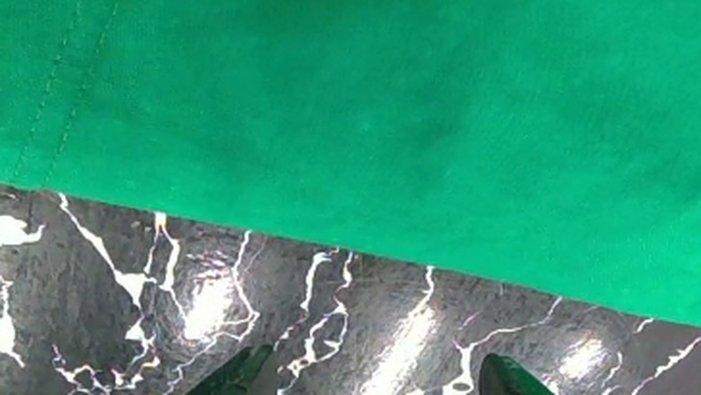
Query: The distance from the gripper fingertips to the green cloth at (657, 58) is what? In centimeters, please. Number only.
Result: 9.0
